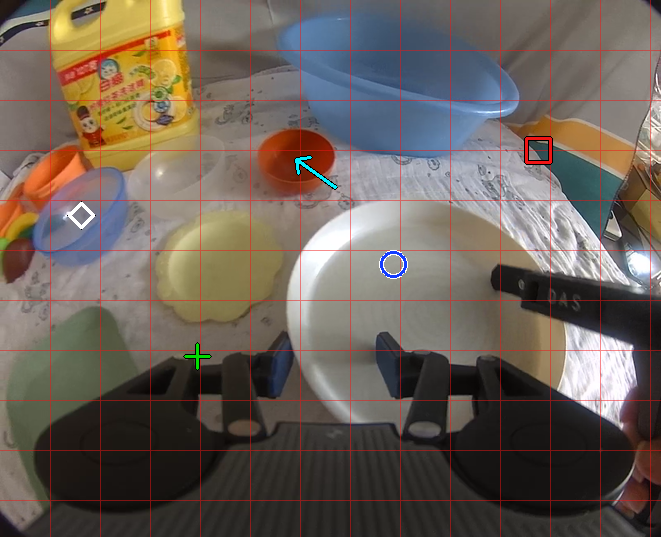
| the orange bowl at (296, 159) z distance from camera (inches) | 10.5 |
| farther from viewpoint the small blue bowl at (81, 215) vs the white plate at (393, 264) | small blue bowl |
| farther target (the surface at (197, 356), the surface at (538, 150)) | surface at (538, 150) |
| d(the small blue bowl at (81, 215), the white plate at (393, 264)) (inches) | 11.8 |
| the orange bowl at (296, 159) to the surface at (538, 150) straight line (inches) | 15.8 |
